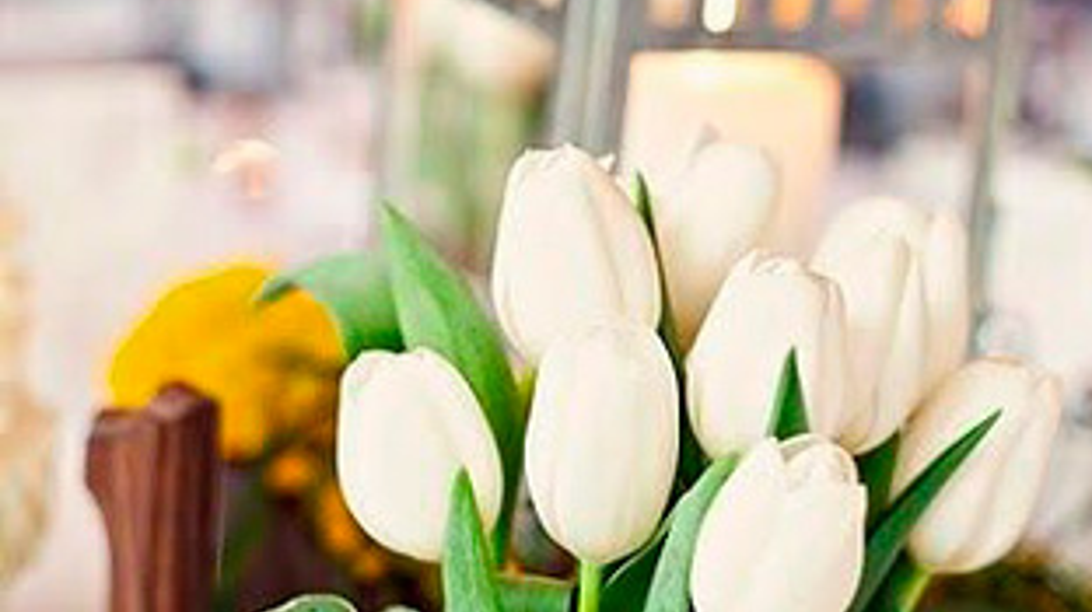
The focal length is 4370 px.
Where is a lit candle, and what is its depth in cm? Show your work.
Location: (740, 110)
Edge pixels: (638, 54), (831, 176)
Apparent size = √((831 - 638)² + (176 - 54)²) = 228 px
True size ≈ 7.3 cm
Distance from the camera = focal length × true size / apparent size = 4370 × 7.3 / 228 = 139.9 cm
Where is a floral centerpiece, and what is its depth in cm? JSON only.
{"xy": [673, 606], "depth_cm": 103.5}
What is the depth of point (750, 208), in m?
1.079
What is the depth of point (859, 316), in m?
1.058
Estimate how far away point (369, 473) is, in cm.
104.8
